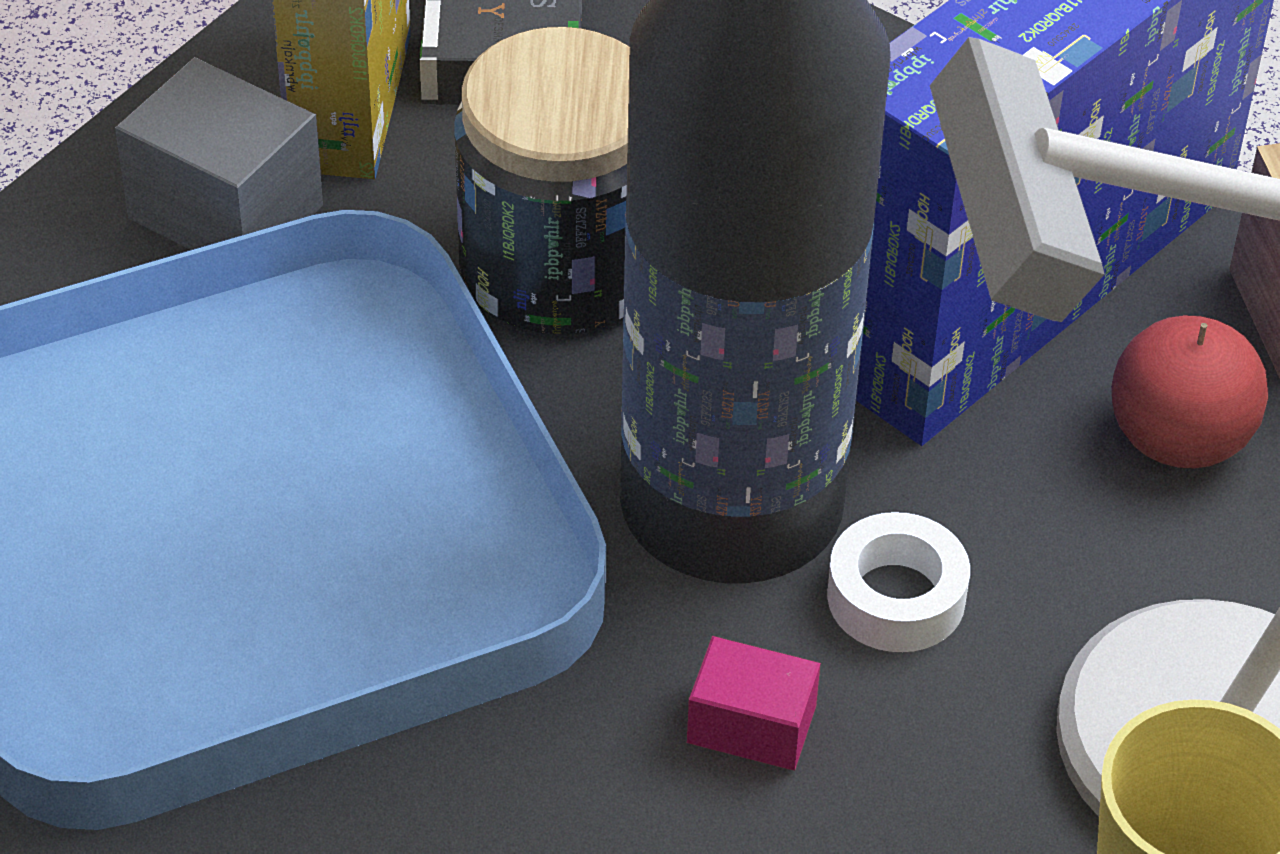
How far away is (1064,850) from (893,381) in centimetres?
21.1

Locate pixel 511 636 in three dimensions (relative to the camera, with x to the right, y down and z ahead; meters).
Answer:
(-0.048, 0.079, 1.179)

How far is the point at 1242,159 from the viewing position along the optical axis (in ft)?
7.81

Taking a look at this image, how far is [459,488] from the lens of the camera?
122.6 centimetres

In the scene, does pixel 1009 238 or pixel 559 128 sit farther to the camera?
pixel 559 128

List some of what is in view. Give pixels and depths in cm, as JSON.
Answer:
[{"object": "block", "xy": [753, 703], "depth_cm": 112.8}, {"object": "box", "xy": [216, 155], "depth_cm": 127.5}]

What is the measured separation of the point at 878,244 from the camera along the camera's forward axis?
1.20m

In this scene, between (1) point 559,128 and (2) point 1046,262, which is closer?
(2) point 1046,262

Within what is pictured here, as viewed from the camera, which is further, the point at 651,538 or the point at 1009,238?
the point at 651,538

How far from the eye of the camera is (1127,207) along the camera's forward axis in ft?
4.17

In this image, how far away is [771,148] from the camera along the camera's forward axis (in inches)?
40.59

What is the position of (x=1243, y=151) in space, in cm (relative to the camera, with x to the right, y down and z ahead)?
(45.8, -20.9, 238.8)

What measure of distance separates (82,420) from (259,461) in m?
0.07

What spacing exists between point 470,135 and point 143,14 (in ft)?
4.26

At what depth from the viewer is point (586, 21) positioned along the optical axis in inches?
55.70

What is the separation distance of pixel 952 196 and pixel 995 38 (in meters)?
0.07

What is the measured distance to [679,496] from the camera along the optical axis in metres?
1.17

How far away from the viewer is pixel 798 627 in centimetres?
118.8
